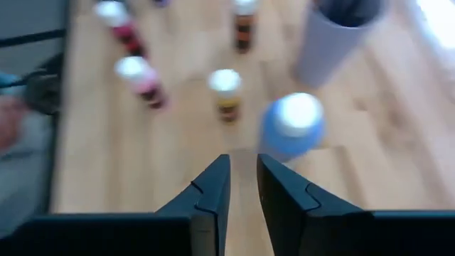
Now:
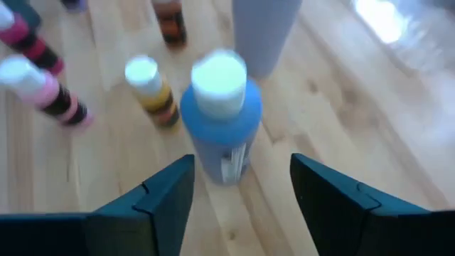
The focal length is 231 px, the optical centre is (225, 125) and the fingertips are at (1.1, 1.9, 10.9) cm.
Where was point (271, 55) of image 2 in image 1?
[328, 72]
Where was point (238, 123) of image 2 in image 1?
[301, 141]
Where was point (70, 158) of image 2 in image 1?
[151, 135]
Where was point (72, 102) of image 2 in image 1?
[161, 91]
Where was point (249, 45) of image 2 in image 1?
[311, 62]
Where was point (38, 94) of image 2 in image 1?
[143, 85]
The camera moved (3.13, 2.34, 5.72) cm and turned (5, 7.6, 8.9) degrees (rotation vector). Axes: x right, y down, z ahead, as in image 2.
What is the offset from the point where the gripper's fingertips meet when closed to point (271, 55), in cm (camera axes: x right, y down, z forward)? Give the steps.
Same point in image 1: (328, 72)
Lens distortion: small
With the camera's turn undone = (328, 72) rotated by (-5, -7.6, -8.9) degrees = (285, 83)
Parallax in y = 83 - 55 = 28 px
Pixels from centre = 83 - 125 = -42 px
Depth = (focal length · move down - pixels from centre · move ahead) / parallax = (231 · 2.34 - (-42) · 5.72) / 28 = (540.54 - (-240.24)) / 28 = 780.78 / 28 = 27.9 cm
Right of the camera ≈ 5.6 cm
Down from the camera ≈ -8.6 cm
Offset = (right, down, depth) - fingertips = (5.6, -8.6, 27.9) - (1.1, 1.9, 10.9) = (4.5, -10.5, 17.0) cm
Would closing now pinch that exact spot? no
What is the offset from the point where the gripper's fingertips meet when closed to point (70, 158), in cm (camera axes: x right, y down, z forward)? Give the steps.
Same point in image 1: (151, 135)
Lens distortion: small
With the camera's turn undone = (151, 135) rotated by (-5, -7.6, -8.9) degrees = (119, 171)
Parallax in x = 119 - 70 = 49 px
Pixels from centre = 119 - 225 = -106 px
Depth = (focal length · move right - pixels from centre · move ahead) / parallax = (231 · 3.13 - (-106) · 5.72) / 49 = (723.03 - (-606.32)) / 49 = 1329.35 / 49 = 27.1 cm
Right of the camera ≈ -18.4 cm
Down from the camera ≈ 3.9 cm
Offset = (right, down, depth) - fingertips = (-18.4, 3.9, 27.1) - (1.1, 1.9, 10.9) = (-19.5, 2.0, 16.2) cm
Would closing now pinch that exact spot? no
